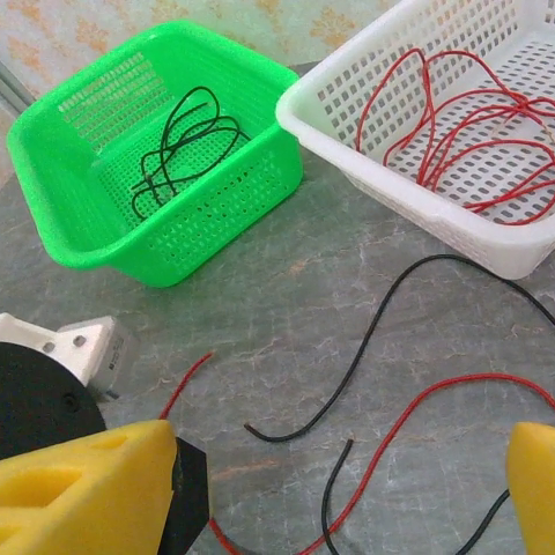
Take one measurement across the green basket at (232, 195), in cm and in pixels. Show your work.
Physical size ≈ 26.8 cm
Edge pixels: (39, 236), (290, 69)
Size in pixels = √((290 − 39)² + (236 − 69)²) = 301 px
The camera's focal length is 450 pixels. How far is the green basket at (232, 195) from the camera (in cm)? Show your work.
Distance = focal length × physical size ÷ size in pixels = 450 × 26.8 ÷ 301 = 40.1 cm
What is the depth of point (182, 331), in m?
0.410
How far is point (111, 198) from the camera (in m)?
0.561
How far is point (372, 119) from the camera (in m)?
0.432
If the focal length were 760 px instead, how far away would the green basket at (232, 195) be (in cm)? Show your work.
Distance = focal length × physical size ÷ size in pixels = 760 × 26.8 ÷ 301 = 67.7 cm
